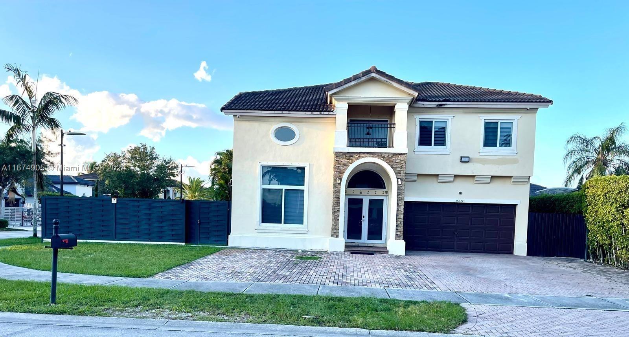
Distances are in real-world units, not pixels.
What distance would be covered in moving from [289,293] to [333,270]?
2.91 m

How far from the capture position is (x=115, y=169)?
88.9 feet

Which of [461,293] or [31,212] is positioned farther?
[31,212]

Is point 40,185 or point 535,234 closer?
point 535,234

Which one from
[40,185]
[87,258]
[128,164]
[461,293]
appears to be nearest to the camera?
[461,293]

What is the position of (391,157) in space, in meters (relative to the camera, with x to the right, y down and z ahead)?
(3.10, -0.45, 12.71)

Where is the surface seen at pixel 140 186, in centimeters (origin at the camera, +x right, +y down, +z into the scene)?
(-1456, 150, 2641)

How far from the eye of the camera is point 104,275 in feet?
25.8

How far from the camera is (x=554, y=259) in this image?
12758 millimetres

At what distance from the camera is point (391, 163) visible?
12.7m

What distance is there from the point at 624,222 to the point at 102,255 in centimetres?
1773

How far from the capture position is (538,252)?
13648 millimetres

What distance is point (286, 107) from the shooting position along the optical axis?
44.1 feet

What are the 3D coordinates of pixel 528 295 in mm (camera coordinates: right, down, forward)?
(5061, 3002, 7445)

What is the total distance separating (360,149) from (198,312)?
8.85 metres

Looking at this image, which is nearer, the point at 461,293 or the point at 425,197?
the point at 461,293

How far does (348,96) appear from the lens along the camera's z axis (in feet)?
41.8

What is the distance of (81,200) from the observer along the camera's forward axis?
13.9 metres

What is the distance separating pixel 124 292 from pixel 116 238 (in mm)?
8808

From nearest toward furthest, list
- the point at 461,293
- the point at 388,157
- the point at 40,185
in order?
the point at 461,293
the point at 388,157
the point at 40,185

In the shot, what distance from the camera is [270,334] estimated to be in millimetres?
4887

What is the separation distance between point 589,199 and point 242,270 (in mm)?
13606

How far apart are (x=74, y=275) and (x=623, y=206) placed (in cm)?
1705
